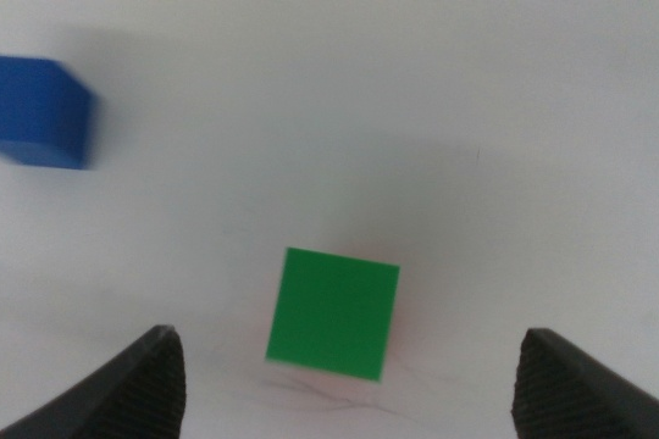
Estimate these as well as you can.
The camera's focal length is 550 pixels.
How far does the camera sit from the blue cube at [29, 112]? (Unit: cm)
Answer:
32 cm, roughly.
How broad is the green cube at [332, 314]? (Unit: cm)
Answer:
About 5 cm, judging by the image.
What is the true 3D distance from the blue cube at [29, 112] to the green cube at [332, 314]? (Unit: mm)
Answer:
My estimate is 214 mm.
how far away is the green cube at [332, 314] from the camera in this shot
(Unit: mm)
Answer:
It's 238 mm away.
